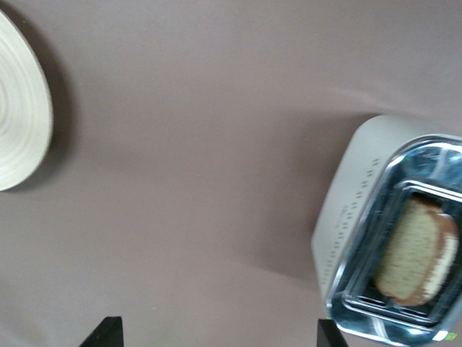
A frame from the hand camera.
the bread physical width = 6.7cm.
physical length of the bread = 10.6cm.
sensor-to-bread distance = 32.2cm.
